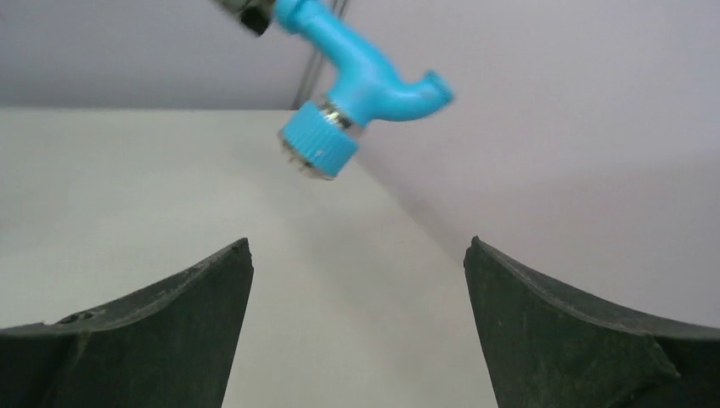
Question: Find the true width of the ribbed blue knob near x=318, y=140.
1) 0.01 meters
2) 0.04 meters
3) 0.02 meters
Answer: 3) 0.02 meters

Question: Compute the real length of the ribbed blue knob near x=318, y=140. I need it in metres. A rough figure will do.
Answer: 0.04 meters

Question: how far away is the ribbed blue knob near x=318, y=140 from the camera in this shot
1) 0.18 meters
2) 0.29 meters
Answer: 1) 0.18 meters

